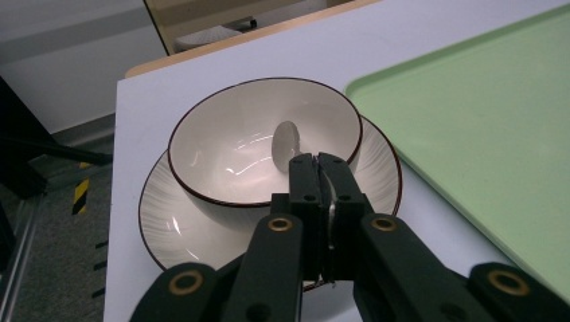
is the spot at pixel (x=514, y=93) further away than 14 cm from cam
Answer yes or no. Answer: yes
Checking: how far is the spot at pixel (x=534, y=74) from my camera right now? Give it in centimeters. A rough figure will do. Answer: 29 cm
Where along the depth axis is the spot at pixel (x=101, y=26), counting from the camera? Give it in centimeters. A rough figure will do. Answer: 116 cm
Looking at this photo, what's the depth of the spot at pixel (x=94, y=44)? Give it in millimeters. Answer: 1185 mm
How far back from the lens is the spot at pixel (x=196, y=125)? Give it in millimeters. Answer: 194 mm
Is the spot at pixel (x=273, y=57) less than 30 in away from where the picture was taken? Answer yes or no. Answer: yes
